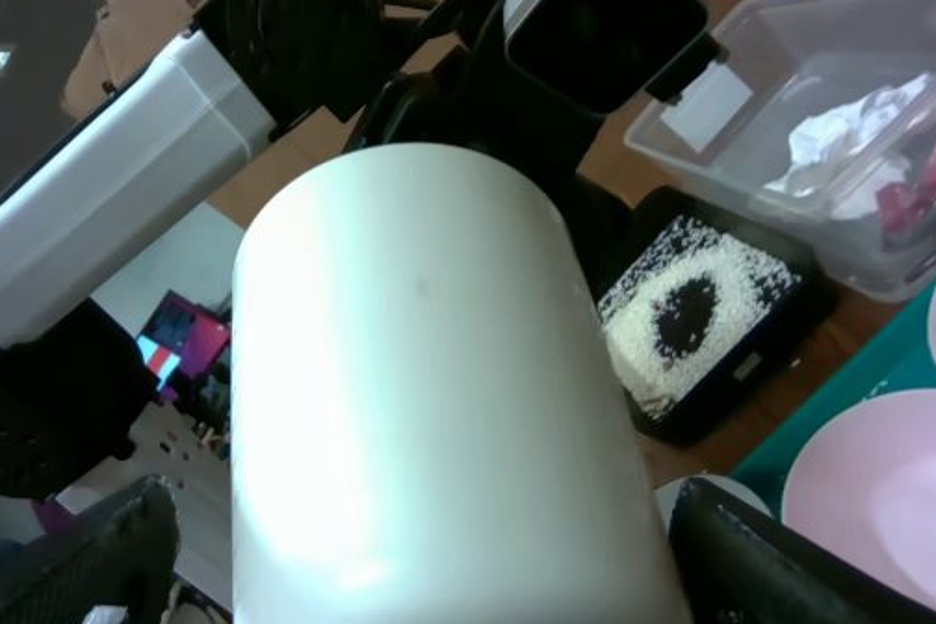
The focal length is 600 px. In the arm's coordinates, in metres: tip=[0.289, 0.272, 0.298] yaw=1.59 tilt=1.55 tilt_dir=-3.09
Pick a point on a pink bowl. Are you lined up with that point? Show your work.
Pink bowl: pixel (903, 483)
Going straight down, the gripper lands at: (421, 508)
Error right in the picture ≈ 0.046 m
Error up in the picture ≈ 0.169 m
Picture right, in the arm's axes = (cos(yaw), sin(yaw)) = (cos(1.59), sin(1.59)) = (-0.019, 1.000)
Picture up, in the arm's axes = (-sin(yaw), cos(yaw)) = (-1.000, -0.019)
Move = error right × picture right + error up × picture up = 0.046 × (-0.019, 1.000) + 0.169 × (-1.000, -0.019) = (-0.170, 0.043) m
Target = tip + move = (0.289, 0.272) + (-0.170, 0.043) = (0.119, 0.315) m
Distance to move = √((-0.170)² + 0.043²) = 0.175 m
Lined up (within 0.02 m)? 0.175 ≥ 0.02, so no
